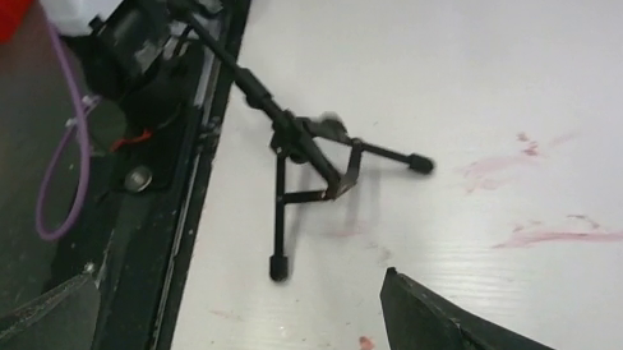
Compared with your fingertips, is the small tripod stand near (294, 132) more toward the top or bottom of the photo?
The small tripod stand near (294, 132) is closer to the top edge than the fingertips.

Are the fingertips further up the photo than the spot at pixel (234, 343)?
Yes.

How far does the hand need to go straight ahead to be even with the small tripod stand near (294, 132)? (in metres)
0.245 metres or so.

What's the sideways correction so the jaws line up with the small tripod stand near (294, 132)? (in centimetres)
3.8 centimetres right.

